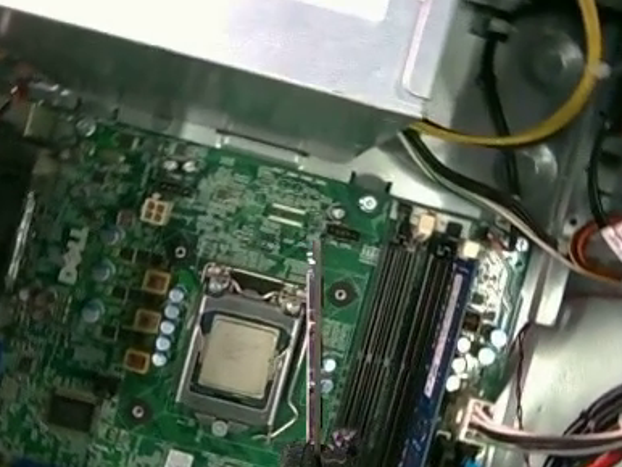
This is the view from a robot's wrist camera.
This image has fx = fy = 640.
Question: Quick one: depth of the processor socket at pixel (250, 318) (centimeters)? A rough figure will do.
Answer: Around 29 centimeters.

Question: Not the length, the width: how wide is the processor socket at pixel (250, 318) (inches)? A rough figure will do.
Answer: Around 2 inches.

